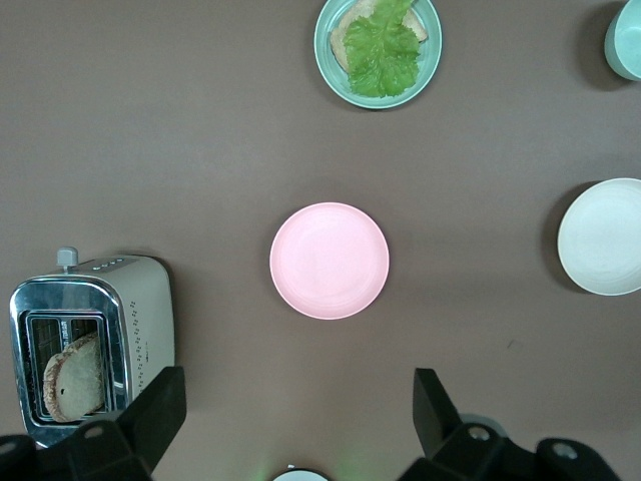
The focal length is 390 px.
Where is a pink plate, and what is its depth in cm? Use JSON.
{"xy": [331, 256], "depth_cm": 66.7}
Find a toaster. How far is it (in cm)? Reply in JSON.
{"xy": [116, 298], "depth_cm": 51.0}
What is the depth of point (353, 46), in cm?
58.3
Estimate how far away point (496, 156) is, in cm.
64.2
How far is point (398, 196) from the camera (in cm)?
65.4
